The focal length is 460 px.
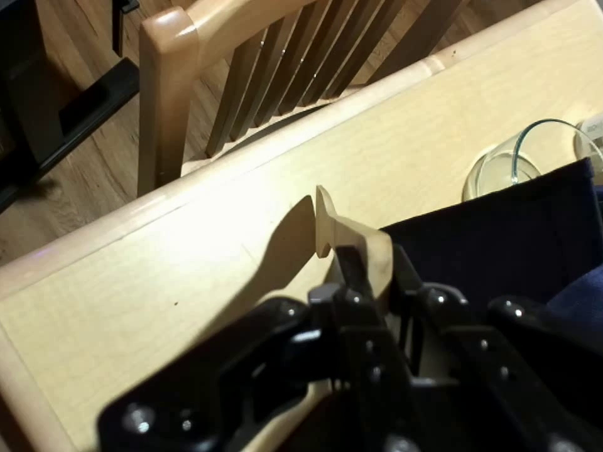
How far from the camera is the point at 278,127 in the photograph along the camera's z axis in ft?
2.371

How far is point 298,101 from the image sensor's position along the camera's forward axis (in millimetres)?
709

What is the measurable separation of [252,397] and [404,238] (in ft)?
0.857

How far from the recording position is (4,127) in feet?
2.882

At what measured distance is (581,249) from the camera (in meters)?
0.238

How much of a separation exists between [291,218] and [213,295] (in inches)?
4.24

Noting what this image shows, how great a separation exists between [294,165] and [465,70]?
0.936 feet

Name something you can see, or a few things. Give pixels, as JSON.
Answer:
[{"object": "blade", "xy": [323, 220]}]

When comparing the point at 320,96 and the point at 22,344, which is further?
the point at 320,96

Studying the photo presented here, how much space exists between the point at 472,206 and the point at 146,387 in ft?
0.810

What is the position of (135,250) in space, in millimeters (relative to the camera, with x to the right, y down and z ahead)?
(-140, 21, 383)

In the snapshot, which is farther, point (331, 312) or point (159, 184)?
point (159, 184)

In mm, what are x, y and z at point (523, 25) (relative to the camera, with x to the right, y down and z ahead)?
(311, -282, 660)

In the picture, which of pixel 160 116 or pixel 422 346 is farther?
pixel 160 116

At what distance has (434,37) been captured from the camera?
665 millimetres

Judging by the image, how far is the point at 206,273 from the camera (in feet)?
1.321

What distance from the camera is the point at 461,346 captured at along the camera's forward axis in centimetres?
9.9

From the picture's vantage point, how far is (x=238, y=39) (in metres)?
0.394
